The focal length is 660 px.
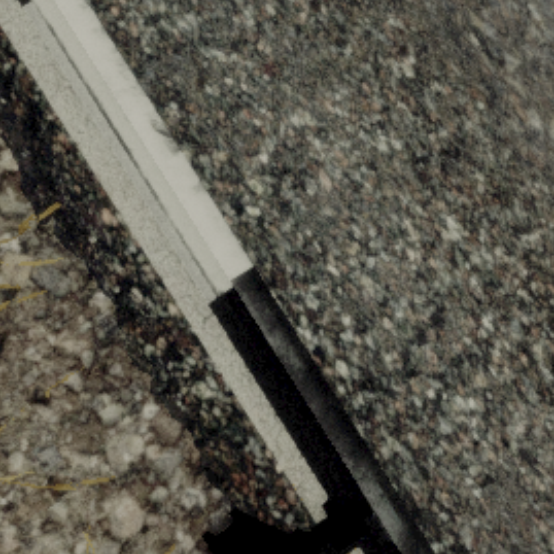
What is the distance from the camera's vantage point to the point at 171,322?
2.49 meters

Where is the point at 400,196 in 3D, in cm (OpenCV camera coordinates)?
(53, -34, 272)

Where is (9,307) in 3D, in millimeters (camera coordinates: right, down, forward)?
(-865, 70, 2473)

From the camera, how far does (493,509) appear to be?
8.59ft

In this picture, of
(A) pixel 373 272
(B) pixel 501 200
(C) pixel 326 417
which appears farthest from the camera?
(B) pixel 501 200

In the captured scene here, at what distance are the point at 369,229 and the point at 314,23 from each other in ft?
3.08

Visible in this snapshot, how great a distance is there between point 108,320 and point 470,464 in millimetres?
1448

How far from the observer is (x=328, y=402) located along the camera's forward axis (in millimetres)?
1725

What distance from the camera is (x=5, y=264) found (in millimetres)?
2469

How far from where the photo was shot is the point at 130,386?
251 cm

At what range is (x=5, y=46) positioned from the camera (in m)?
2.48

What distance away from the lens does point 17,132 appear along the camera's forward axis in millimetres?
2508

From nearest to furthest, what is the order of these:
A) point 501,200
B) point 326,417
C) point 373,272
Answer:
point 326,417 < point 373,272 < point 501,200

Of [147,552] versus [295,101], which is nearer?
[147,552]

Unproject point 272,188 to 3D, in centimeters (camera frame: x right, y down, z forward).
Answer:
(0, -36, 260)

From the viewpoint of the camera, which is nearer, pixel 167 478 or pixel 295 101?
pixel 167 478

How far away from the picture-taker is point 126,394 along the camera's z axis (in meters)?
2.50

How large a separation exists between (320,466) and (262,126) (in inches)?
51.4

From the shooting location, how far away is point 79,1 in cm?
172

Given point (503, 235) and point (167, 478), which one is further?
point (503, 235)

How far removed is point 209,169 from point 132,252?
0.40m

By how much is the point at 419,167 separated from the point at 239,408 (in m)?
1.19

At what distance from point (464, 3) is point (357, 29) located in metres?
0.63
